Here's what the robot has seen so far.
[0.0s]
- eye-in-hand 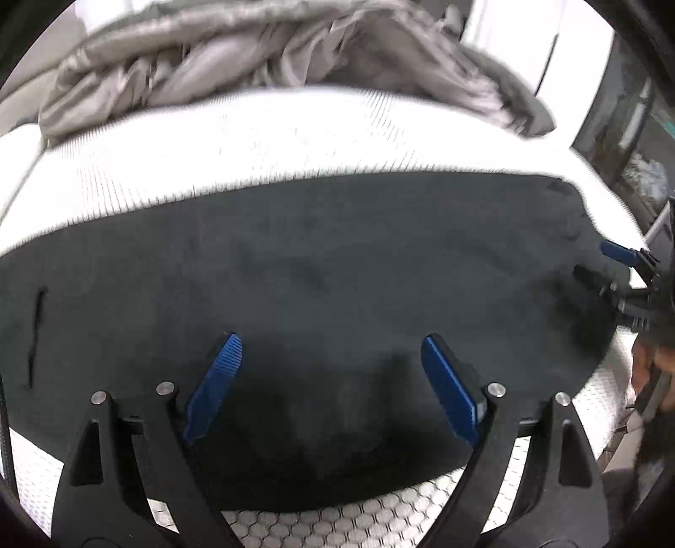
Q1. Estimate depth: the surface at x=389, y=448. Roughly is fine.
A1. 12 cm

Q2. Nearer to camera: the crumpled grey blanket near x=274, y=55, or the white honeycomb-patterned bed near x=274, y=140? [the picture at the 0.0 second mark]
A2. The white honeycomb-patterned bed

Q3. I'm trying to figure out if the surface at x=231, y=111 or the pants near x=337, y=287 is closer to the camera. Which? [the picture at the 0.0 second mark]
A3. The pants near x=337, y=287

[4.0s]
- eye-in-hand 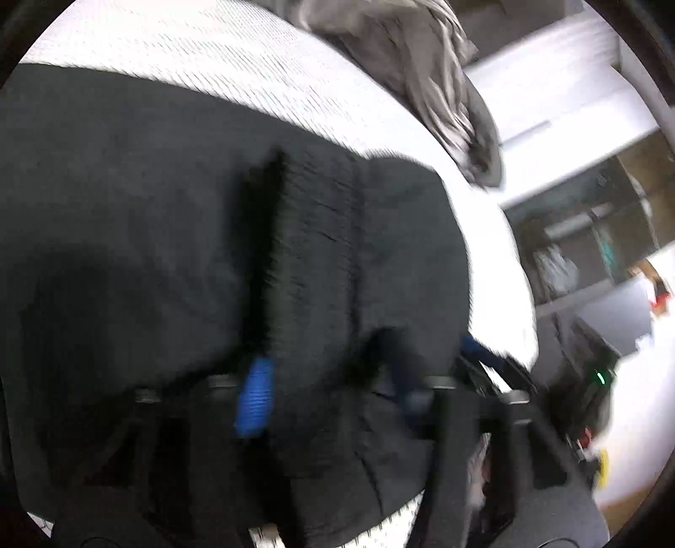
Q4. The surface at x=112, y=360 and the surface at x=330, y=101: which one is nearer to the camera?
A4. The surface at x=112, y=360

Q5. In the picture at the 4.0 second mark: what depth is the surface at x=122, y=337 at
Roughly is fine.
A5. 8 cm

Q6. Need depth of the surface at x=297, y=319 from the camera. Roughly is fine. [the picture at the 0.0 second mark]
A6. 16 cm

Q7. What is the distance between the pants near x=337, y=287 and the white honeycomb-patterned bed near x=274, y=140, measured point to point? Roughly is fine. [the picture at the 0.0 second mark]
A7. 26 cm

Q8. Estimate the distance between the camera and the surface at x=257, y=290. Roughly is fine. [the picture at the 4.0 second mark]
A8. 12 cm

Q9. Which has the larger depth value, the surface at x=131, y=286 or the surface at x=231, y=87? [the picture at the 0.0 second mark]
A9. The surface at x=231, y=87

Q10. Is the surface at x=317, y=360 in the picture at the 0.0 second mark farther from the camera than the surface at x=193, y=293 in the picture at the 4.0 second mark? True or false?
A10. True

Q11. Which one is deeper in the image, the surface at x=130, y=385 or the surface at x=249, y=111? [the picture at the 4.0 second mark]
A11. The surface at x=249, y=111

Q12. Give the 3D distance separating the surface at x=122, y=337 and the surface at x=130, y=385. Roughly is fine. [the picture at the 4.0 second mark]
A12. 2 cm

